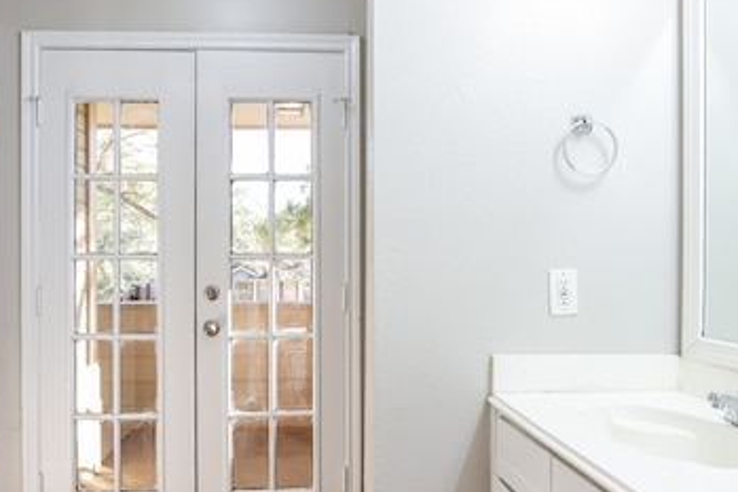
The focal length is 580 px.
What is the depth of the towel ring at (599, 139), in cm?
161.4
